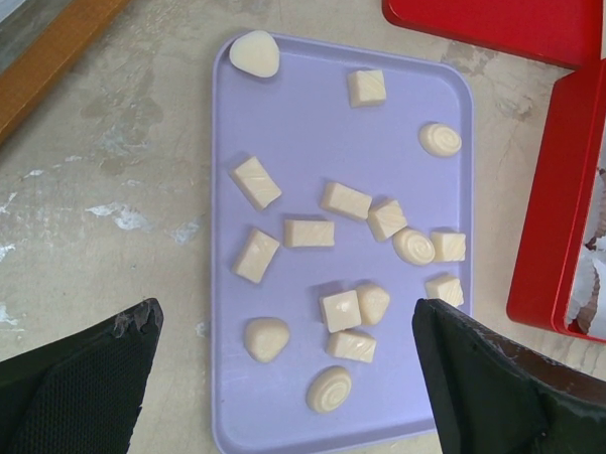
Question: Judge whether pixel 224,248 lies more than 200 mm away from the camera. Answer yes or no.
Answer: Yes

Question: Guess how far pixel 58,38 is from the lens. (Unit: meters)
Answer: About 0.254 m.

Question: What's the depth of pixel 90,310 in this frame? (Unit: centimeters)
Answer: Estimated at 27.9 cm.

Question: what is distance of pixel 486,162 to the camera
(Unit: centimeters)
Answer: Roughly 38.8 cm from the viewpoint.

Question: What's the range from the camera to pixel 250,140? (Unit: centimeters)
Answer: 31.2 cm or so.

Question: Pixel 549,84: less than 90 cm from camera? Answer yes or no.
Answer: Yes

